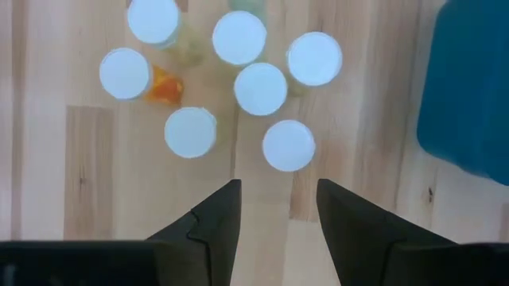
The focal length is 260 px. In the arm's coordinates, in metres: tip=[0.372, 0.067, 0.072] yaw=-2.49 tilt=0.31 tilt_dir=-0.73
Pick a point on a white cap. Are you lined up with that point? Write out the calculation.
White cap: pixel (289, 146)
Going straight down, the gripper lands at: (280, 178)
Error right in the picture: about 0.004 m
Error up in the picture: about 0.016 m
Picture right, in the arm's axes = (cos(yaw), sin(yaw)) = (cos(-2.49), sin(-2.49)) = (-0.795, -0.606)
Picture up, in the arm's axes = (-sin(yaw), cos(yaw)) = (0.606, -0.795)
Move = error right * picture right + error up * picture up = 0.004 * (-0.795, -0.606) + 0.016 * (0.606, -0.795) = (0.007, -0.015) m
New position = tip + move = (0.372, 0.067) + (0.007, -0.015) = (0.379, 0.052) m
Length of the move = sqrt(0.007^2 + (-0.015)^2) = 0.017 m
Lined up (within 0.02 m)? 0.017 < 0.02, so yes
